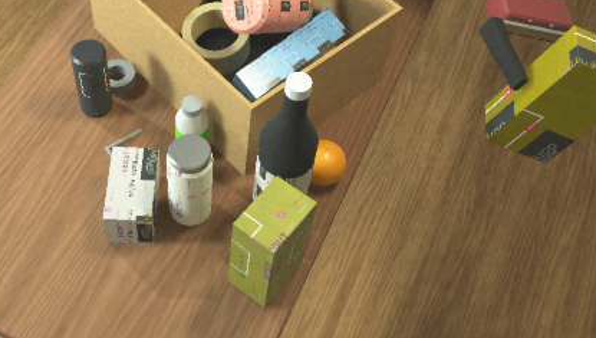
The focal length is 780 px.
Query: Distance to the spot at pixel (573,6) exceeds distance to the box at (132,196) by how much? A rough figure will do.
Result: approximately 67 inches
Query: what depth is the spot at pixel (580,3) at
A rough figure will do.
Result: approximately 109 inches
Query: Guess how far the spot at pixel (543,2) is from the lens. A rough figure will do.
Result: approximately 42 inches
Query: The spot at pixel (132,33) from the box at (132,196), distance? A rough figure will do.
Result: approximately 11 inches
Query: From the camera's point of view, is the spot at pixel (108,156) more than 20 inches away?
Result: yep
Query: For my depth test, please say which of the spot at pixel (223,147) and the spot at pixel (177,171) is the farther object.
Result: the spot at pixel (223,147)
